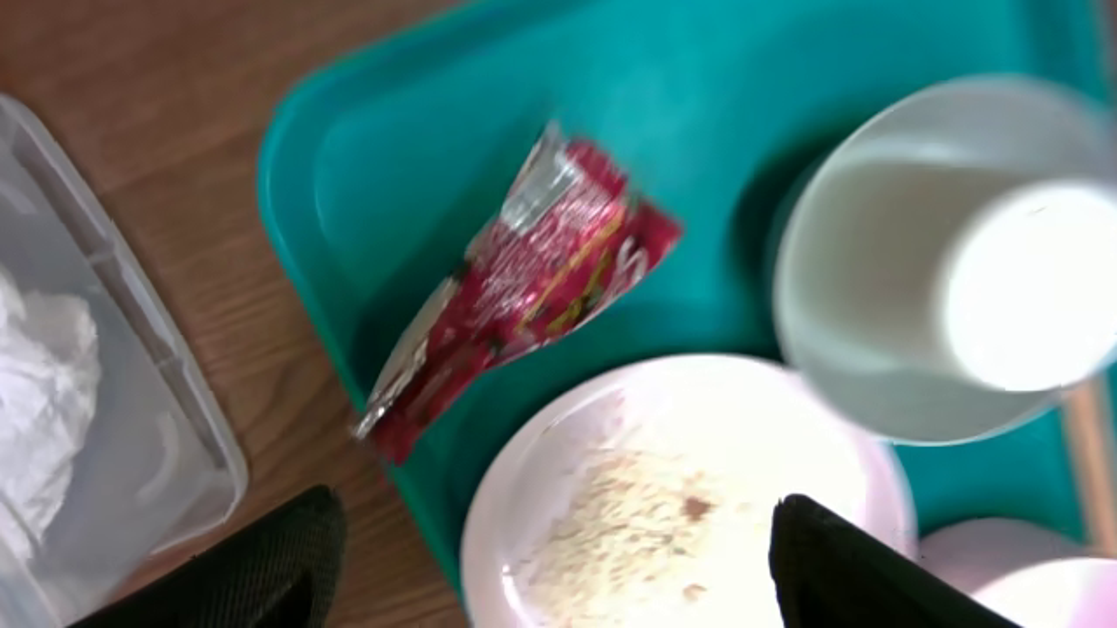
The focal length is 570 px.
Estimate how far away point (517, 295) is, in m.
0.21
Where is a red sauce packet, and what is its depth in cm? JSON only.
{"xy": [522, 278], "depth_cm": 20.5}
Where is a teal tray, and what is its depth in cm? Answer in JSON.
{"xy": [700, 88], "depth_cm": 21.4}
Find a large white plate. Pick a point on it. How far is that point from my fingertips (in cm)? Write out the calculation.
Where the fingertips would meet: at (555, 516), depth ≈ 9.5 cm
Large white plate: at (700, 435), depth ≈ 23.2 cm
Forward = object depth - fingertip depth = 23.2 - 9.5 = 13.7 cm
Right of the fingertips ≈ 5.8 cm
Down from the fingertips ≈ 1.5 cm
Distance = √(forward² + right² + down²) = √(13.7² + 5.8² + 1.5²) = 15.0 cm
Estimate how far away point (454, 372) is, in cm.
20.8
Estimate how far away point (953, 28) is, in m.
0.21
